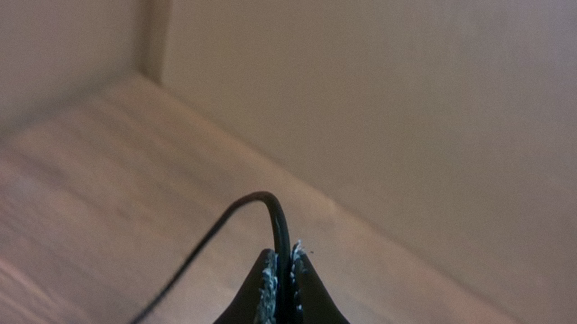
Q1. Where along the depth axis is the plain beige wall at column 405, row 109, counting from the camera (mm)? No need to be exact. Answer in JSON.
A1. {"estimate_mm": 444}

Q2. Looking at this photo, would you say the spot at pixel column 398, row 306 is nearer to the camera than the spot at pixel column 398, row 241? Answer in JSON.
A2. {"estimate": true}

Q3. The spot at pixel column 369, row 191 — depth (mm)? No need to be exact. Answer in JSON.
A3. {"estimate_mm": 560}

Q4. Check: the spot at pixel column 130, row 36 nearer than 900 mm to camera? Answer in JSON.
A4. {"estimate": true}

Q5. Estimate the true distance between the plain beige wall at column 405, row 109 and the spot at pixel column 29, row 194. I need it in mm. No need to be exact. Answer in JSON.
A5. {"estimate_mm": 546}

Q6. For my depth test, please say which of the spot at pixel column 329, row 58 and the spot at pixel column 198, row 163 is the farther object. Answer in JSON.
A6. {"estimate": "spot at pixel column 198, row 163"}

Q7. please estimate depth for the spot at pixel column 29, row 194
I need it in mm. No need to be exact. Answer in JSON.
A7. {"estimate_mm": 392}

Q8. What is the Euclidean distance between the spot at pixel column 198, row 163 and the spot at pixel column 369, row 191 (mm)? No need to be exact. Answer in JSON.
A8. {"estimate_mm": 325}

